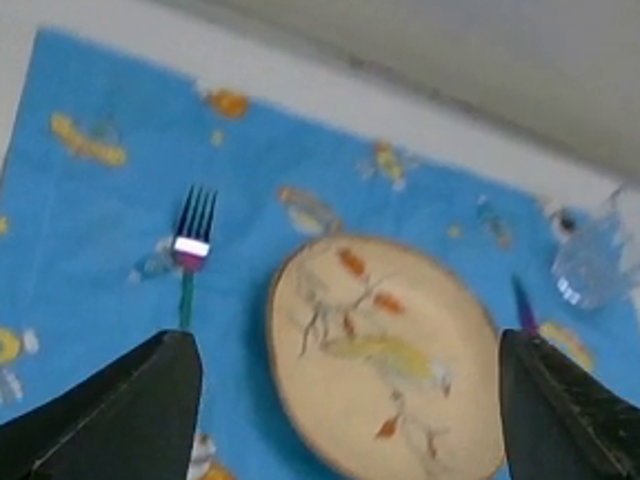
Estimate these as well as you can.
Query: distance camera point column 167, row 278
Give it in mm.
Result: The camera is 565 mm from point column 167, row 278.
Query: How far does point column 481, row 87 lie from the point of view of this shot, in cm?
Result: 84.9 cm.
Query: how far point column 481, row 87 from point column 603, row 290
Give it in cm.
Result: The distance is about 23.9 cm.
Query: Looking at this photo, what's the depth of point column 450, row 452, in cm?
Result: The camera is 58.1 cm from point column 450, row 452.
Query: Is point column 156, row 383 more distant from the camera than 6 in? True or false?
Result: False.
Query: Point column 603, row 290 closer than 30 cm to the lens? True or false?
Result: False.
